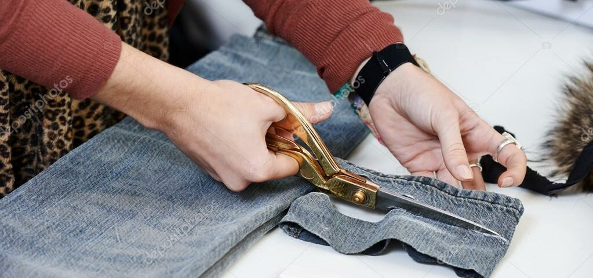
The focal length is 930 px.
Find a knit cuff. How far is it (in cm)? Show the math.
Position in the image: (356, 47)
Endpoints: (323, 78), (391, 17)
Size in pixels = √((391 - 323)² + (78 - 17)²) = 91 px
True size ≈ 8.1 cm
Distance = focal length · true size / size in pixels = 930 · 8.1 / 91 = 82.8 cm
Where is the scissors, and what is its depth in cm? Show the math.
Position in the image: (340, 175)
Endpoints: (246, 84), (498, 236)
Size in pixels = √((498 - 246)² + (236 - 84)²) = 294 px
True size ≈ 22.5 cm
Distance = focal length · true size / size in pixels = 930 · 22.5 / 294 = 71.2 cm
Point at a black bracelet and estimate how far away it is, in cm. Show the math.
Position in the image: (381, 69)
Endpoints: (356, 92), (406, 46)
Size in pixels = √((406 - 356)² + (92 - 46)²) = 68 px
True size ≈ 5.9 cm
Distance = focal length · true size / size in pixels = 930 · 5.9 / 68 = 80.7 cm
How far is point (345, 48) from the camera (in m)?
0.82
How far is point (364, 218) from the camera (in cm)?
73.2
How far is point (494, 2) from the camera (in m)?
1.07
